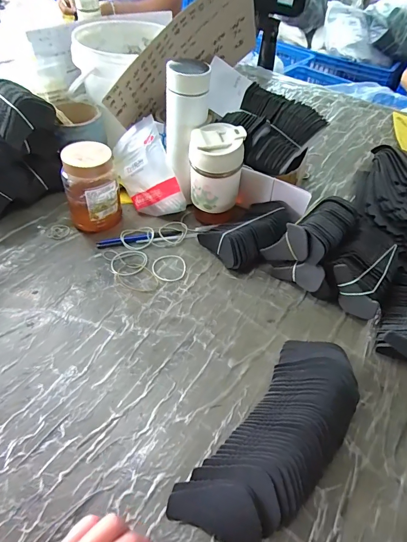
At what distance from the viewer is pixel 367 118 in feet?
3.093

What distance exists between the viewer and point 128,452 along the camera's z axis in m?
0.360

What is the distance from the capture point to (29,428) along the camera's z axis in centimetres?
36.7

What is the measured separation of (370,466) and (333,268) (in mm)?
238

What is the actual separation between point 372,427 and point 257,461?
15.3 centimetres

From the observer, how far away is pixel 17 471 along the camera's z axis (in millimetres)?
341

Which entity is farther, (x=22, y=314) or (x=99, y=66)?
(x=99, y=66)

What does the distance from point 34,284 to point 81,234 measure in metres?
0.119

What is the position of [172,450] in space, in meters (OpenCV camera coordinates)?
(-0.033, 0.190, 0.365)

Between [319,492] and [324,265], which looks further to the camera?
[324,265]

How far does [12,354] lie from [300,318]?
15.03 inches

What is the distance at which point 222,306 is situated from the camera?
19.56 inches

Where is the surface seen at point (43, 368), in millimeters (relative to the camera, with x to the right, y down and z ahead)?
(-194, 118, 417)

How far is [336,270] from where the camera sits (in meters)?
0.474

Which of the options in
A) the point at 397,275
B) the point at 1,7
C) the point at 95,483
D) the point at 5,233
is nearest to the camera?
the point at 95,483

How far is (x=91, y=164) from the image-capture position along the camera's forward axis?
20.30 inches

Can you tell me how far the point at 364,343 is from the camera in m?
0.471

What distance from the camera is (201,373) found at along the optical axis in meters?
0.425

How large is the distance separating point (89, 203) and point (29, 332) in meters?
0.210

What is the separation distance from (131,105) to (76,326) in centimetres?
40.8

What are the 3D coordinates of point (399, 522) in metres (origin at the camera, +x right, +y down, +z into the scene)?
(0.191, 0.246, 0.336)

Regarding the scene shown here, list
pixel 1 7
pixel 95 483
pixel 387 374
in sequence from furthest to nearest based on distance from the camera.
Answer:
pixel 1 7
pixel 387 374
pixel 95 483

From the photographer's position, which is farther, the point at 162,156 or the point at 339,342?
the point at 162,156
